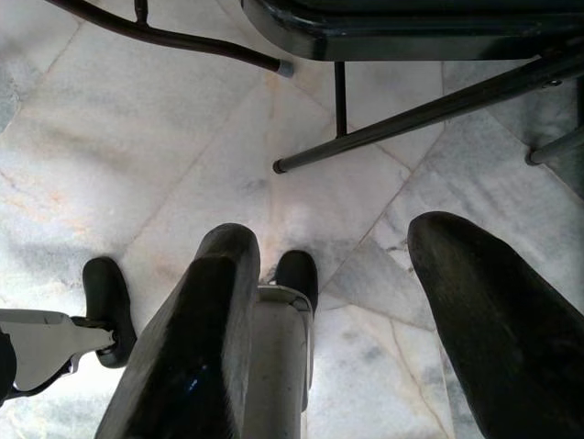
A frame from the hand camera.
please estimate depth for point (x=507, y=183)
62.9 cm
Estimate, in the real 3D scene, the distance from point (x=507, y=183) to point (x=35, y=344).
72.0 cm
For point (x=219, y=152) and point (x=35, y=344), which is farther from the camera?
point (x=219, y=152)
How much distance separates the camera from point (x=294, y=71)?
63.3 cm
